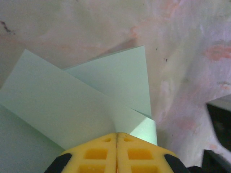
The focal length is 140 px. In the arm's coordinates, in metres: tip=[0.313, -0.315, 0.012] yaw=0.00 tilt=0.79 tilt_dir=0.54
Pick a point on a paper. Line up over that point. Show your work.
Paper: at (72, 104)
Where the gripper would land: (117, 130)
Offset right in the image ≈ -0.032 m
Offset up in the image ≈ 0.024 m
Image right, in the arm's axes = (cos(yaw), sin(yaw)) = (cos(0.00), sin(0.00)) = (1.000, 0.000)
Image up, in the arm's axes = (-sin(yaw), cos(yaw)) = (0.000, 1.000)
Move = offset right × image right + offset up × image up = -0.032 × (1.000, 0.000) + 0.024 × (0.000, 1.000) = (-0.032, 0.024) m
Target = tip + move = (0.313, -0.315) + (-0.032, 0.024) = (0.281, -0.291) m
Distance to move = √((-0.032)² + 0.024²) = 0.040 m
Lined up before the move (within 0.02 m)? 0.040 ≥ 0.02, so no
